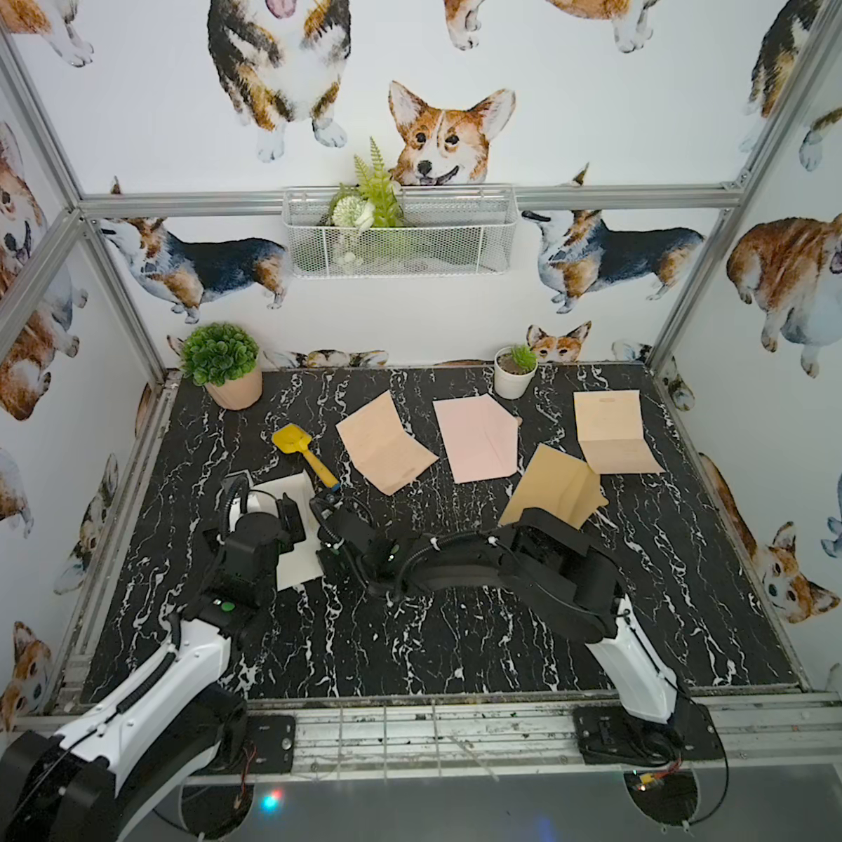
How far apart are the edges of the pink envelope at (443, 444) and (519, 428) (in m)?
0.162
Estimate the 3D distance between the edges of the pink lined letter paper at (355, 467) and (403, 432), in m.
0.130
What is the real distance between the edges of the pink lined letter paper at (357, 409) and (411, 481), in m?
0.181
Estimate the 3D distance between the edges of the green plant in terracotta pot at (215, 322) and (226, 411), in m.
0.196
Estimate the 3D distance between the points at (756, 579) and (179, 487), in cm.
110.6
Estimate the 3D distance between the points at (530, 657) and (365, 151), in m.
0.829
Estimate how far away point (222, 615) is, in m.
0.614
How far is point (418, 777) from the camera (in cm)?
73.6
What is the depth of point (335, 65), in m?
0.801
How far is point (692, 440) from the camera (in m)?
1.161
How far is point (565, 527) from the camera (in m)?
0.576
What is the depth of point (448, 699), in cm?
80.7
